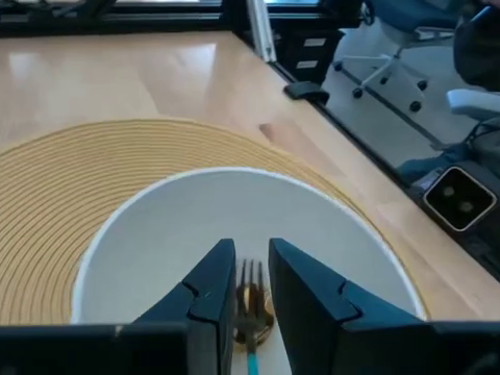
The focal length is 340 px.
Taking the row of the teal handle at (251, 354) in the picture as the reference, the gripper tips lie above it.
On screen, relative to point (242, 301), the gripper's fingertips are higher.
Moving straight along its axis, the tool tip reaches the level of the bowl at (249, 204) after 0.093 m.
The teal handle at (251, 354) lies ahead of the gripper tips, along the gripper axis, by 0.049 m.
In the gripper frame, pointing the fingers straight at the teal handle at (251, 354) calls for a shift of 0.008 m to the right and 0.095 m down.
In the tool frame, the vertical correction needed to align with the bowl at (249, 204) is 0.022 m down.
